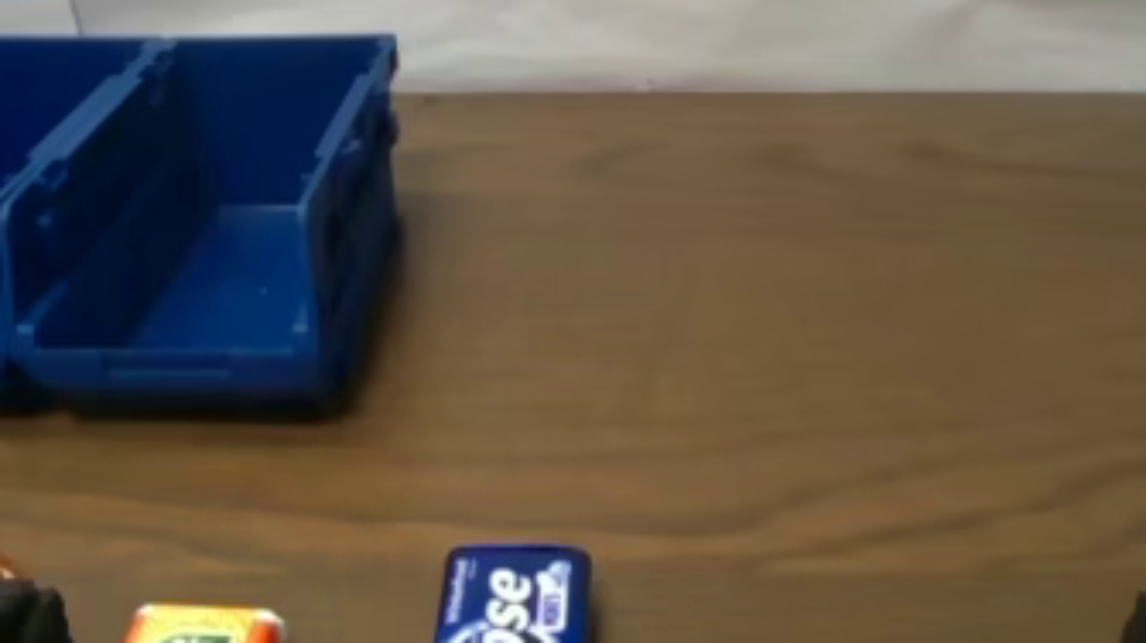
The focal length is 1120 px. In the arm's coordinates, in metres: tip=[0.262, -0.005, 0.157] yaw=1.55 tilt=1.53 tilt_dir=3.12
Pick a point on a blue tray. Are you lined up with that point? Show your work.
Blue tray: pixel (87, 278)
Spot straight below the gripper: below the image
Offset right in the image ≈ -0.185 m
Offset up in the image ≈ 0.249 m
Image right, in the arm's axes = (cos(yaw), sin(yaw)) = (cos(1.55), sin(1.55)) = (0.021, 1.000)
Image up, in the arm's axes = (-sin(yaw), cos(yaw)) = (-1.000, 0.021)
Move = offset right × image right + offset up × image up = -0.185 × (0.021, 1.000) + 0.249 × (-1.000, 0.021) = (-0.253, -0.180) m
New position = tip + move = (0.262, -0.005) + (-0.253, -0.180) = (0.009, -0.185) m
Distance to move = √((-0.253)² + (-0.180)²) = 0.310 m
Lined up (within 0.02 m)? 0.310 ≥ 0.02, so no
